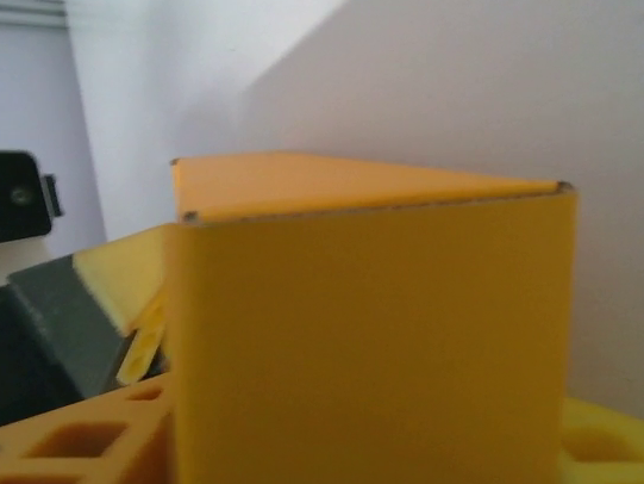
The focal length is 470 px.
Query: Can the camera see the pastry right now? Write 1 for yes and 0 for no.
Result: 0
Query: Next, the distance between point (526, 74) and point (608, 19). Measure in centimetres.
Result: 1.8
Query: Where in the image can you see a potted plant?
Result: not visible
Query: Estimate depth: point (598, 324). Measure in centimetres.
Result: 9.1
